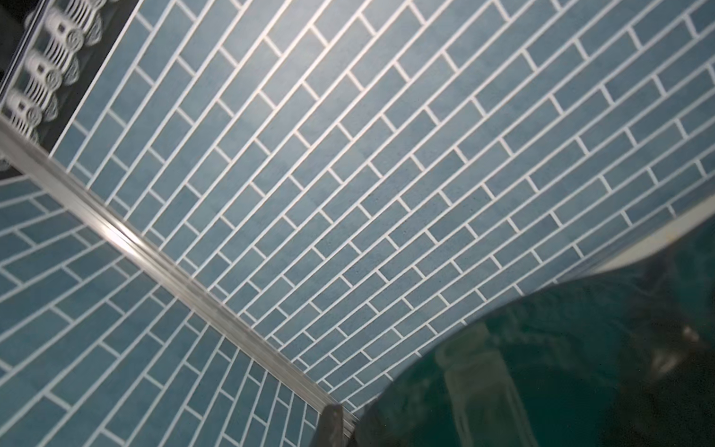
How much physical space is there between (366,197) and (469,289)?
27.6cm

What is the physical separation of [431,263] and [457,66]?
324mm

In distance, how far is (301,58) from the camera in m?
0.491

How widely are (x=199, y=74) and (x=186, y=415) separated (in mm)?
512

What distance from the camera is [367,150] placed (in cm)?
53.6

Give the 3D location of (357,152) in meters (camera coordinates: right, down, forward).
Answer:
(-0.002, -0.111, 0.538)

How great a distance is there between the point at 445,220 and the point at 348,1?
1.195ft

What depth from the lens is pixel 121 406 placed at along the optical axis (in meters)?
0.445

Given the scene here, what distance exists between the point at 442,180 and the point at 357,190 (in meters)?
0.150

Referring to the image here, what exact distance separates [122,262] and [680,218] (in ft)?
3.220

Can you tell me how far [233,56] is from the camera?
19.39 inches

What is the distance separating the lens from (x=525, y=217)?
22.81 inches

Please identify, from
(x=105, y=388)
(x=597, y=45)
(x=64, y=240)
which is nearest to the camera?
(x=105, y=388)

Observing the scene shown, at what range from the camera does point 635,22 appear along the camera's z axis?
47.7 centimetres

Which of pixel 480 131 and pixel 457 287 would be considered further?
pixel 457 287

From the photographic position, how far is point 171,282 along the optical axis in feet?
1.995

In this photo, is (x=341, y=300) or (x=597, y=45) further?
(x=341, y=300)

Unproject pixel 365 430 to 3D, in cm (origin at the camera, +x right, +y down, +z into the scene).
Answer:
(0.2, 5.1, 8.4)

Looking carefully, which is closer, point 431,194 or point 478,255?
point 431,194

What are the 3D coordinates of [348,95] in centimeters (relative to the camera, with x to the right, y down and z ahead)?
(-1.5, -18.9, 50.7)

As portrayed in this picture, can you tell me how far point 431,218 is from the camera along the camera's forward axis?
22.98 inches

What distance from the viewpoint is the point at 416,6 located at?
46.8cm

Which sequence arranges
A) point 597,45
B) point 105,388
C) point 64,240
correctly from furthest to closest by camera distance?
1. point 64,240
2. point 597,45
3. point 105,388
